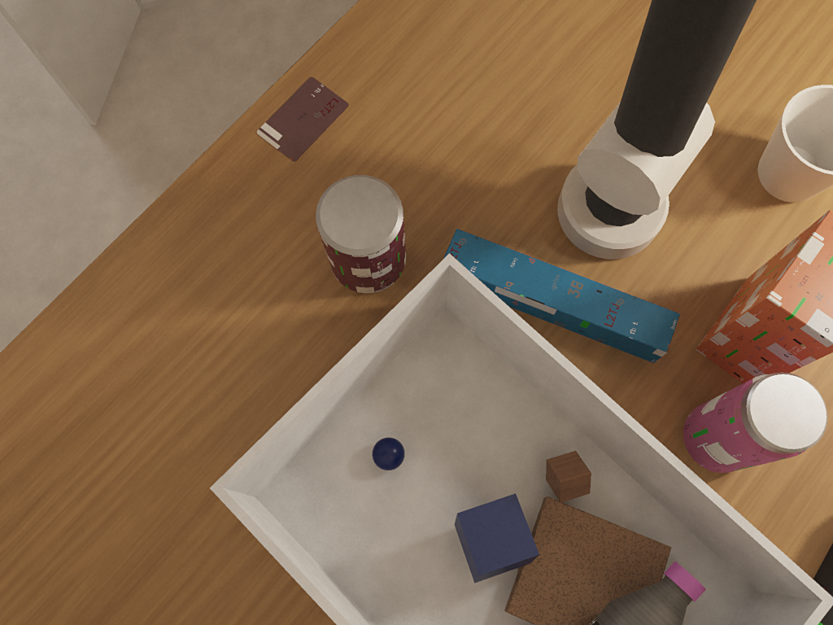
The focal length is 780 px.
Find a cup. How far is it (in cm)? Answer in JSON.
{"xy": [807, 141], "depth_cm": 77.7}
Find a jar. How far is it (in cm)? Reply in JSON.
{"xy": [756, 423], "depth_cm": 56.7}
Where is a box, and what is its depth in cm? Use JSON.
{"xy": [567, 298], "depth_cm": 70.4}
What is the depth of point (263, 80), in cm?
160.2
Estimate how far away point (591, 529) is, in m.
0.664
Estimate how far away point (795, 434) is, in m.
0.565
